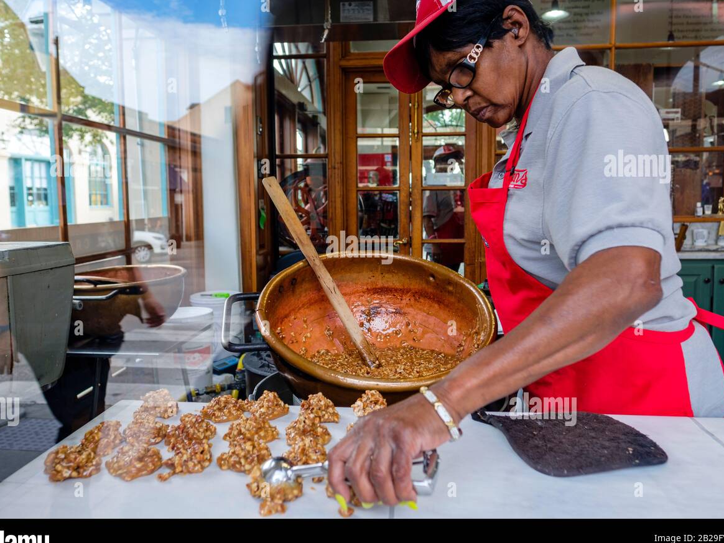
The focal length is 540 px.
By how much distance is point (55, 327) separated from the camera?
5.06ft

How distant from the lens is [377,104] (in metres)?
4.15

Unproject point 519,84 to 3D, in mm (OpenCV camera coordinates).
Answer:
(315, -375, 1082)

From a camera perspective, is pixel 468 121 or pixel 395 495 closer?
pixel 395 495

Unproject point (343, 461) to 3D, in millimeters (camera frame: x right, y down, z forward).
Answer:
(-24, 245, 687)

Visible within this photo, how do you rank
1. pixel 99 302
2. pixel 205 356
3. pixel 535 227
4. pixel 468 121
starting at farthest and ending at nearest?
pixel 468 121
pixel 205 356
pixel 99 302
pixel 535 227

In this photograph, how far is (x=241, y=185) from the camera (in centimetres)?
398

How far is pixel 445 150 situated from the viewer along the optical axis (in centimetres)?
410

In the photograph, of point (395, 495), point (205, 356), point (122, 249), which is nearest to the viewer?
point (395, 495)

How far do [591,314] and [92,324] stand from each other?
5.66ft

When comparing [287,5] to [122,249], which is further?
[122,249]

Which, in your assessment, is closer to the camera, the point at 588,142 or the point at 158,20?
the point at 588,142

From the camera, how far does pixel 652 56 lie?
4.04 metres

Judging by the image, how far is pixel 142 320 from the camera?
2028 mm

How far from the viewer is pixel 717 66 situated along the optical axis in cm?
404

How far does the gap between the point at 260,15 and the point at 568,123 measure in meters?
2.35

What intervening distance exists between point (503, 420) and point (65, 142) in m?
2.64

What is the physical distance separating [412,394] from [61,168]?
2.37 m

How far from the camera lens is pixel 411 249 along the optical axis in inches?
165

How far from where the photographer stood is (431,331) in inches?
59.9

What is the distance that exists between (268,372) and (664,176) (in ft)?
3.65

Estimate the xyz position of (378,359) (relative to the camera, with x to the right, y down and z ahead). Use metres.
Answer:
(0.04, 0.23, 1.39)

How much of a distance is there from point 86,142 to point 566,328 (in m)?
2.91
